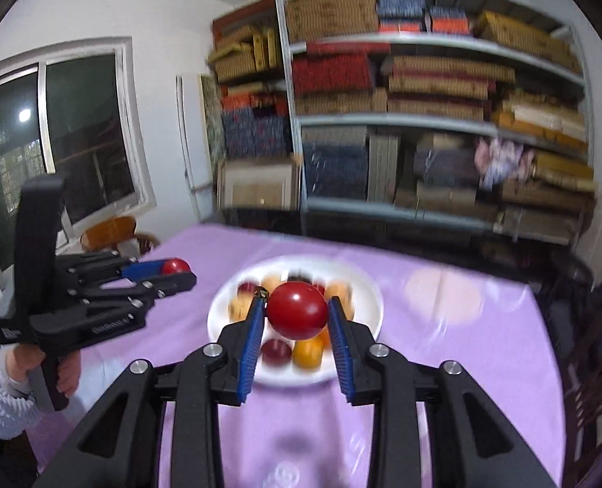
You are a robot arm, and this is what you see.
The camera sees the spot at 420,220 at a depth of 1.28 metres.
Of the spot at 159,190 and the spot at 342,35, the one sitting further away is the spot at 159,190.
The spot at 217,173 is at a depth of 1.66 metres.
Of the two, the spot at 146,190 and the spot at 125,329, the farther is the spot at 146,190.
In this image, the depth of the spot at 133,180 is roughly 1.25 metres.
